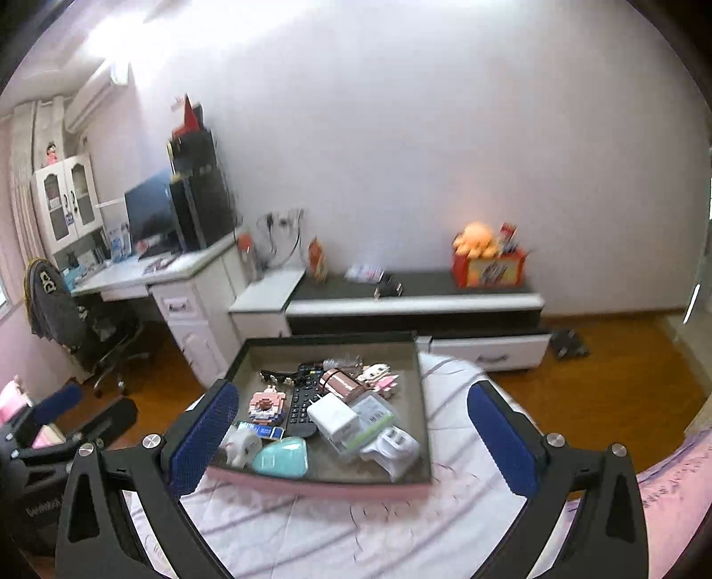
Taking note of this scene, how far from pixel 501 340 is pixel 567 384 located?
1.675 feet

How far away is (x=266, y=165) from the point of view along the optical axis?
1235 millimetres

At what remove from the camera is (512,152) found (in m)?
1.02

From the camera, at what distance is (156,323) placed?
79.33 inches

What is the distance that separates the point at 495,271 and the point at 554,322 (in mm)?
771

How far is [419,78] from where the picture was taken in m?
0.91

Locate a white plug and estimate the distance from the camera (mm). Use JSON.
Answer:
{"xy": [394, 446], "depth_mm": 253}

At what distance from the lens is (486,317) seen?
1107 millimetres

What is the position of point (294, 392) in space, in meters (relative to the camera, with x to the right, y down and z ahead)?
(-0.083, 0.128, 0.383)

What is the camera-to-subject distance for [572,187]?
3.358 feet

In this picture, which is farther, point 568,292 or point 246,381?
point 568,292

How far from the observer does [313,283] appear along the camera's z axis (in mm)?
1438

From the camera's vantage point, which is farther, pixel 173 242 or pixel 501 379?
pixel 173 242

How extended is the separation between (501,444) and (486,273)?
124.1 centimetres

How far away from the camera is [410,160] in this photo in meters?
1.15

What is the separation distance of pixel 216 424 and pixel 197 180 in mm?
1306

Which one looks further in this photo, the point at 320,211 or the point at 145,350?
the point at 145,350

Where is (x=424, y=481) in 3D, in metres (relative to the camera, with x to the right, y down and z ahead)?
(0.071, 0.169, 0.218)

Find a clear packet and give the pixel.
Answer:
(372, 417)
